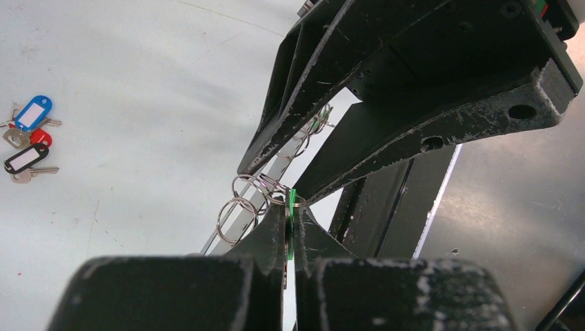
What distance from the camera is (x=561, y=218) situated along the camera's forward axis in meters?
0.498

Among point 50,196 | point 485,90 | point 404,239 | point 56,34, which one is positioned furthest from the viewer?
point 404,239

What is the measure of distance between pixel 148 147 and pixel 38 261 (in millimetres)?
205

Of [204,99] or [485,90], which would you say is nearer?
[485,90]

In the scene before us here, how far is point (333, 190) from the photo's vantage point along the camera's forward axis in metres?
0.149

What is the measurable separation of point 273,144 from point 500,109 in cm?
8.8

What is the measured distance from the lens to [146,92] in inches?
14.69

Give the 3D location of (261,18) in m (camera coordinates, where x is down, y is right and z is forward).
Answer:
(-0.191, -0.042, 0.382)

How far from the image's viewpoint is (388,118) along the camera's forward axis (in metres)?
0.135

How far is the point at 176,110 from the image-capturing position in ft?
1.252

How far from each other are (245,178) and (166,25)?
0.307 meters

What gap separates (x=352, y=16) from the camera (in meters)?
0.097

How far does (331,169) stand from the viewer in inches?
5.66

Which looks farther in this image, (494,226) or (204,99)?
(494,226)

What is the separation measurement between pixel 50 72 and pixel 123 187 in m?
0.162

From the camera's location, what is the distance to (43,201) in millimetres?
373

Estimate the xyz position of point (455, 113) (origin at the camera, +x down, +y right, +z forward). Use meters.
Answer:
(-0.020, 0.060, 0.110)
